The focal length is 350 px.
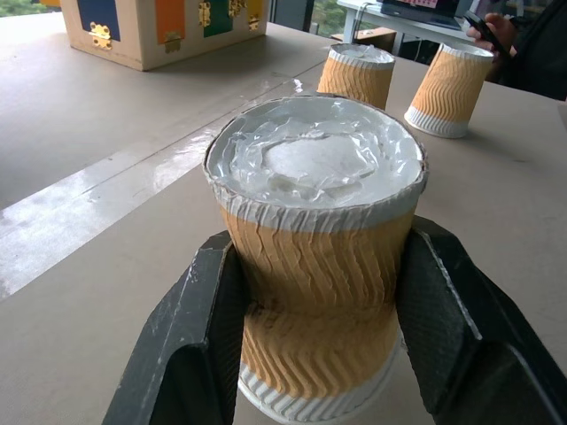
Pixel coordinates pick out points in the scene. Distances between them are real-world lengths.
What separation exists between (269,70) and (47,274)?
0.379 meters

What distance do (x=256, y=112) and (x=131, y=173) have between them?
17.8cm

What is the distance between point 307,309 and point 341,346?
0.052 ft

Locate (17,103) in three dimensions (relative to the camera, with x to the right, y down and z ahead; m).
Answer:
(-0.235, -0.098, 0.303)

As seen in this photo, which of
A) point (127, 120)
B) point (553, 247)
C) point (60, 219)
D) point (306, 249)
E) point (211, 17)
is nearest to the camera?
point (306, 249)

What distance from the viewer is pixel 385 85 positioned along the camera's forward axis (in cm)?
28.1

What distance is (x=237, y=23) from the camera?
1.698ft

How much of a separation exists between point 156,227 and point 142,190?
0.131 ft

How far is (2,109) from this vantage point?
29.1 cm

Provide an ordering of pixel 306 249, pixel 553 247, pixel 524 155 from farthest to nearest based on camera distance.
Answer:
pixel 524 155 > pixel 553 247 > pixel 306 249

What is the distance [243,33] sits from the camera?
0.543 metres

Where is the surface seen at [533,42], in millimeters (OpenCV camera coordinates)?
(602, -415, 835)

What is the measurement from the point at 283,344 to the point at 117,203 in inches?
6.94

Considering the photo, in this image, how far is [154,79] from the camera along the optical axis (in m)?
0.386

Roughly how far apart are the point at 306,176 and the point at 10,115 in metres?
0.318

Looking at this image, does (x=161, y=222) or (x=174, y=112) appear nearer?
(x=161, y=222)

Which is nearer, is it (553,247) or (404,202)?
(404,202)

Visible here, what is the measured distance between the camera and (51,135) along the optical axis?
27.3 cm

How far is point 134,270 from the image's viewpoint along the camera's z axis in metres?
0.182

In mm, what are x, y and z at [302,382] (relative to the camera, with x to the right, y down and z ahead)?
(5, 45, 92)

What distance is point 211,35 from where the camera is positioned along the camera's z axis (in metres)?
0.472

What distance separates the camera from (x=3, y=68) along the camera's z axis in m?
0.355

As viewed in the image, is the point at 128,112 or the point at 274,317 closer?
the point at 274,317
